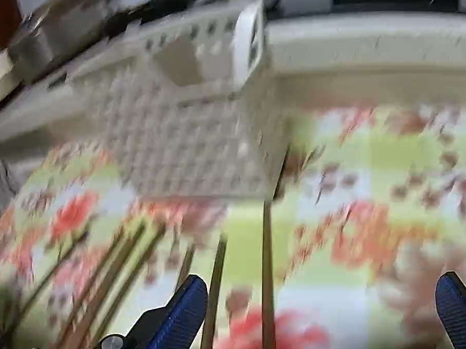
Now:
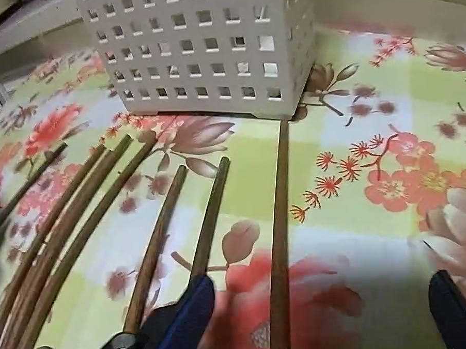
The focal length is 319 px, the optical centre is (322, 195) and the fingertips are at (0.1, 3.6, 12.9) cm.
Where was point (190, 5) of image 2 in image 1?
[180, 119]
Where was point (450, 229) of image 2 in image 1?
[400, 276]
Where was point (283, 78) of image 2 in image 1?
[260, 172]
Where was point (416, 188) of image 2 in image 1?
[372, 246]
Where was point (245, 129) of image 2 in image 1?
[236, 212]
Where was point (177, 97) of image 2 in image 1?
[180, 187]
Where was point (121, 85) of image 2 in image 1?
[133, 179]
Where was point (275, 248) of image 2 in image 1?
[263, 304]
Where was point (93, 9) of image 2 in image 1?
[103, 122]
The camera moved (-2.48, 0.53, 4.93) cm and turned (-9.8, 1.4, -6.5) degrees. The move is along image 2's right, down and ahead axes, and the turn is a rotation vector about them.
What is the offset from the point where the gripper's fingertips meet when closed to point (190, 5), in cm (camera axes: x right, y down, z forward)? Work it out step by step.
In image 1: (180, 119)
Lens distortion: too large to triangulate
Depth by eye ≈ 13.7 cm
Right of the camera ≈ -7.1 cm
Down from the camera ≈ -10.2 cm
Offset = (right, down, depth) − fingertips = (-7.1, -10.2, 13.7) − (0.1, 3.6, 12.9) = (-7.2, -13.8, 0.8) cm
Would the fingertips close on that exact spot? no
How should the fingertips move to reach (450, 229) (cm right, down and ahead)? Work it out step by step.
In image 1: (400, 276)
Lens distortion: too large to triangulate
Depth by eye ≈ 15.4 cm
Right of the camera ≈ 6.6 cm
Down from the camera ≈ 1.7 cm
Offset = (right, down, depth) − fingertips = (6.6, 1.7, 15.4) − (0.1, 3.6, 12.9) = (6.5, -1.9, 2.5) cm
Would the fingertips close on that exact spot? no
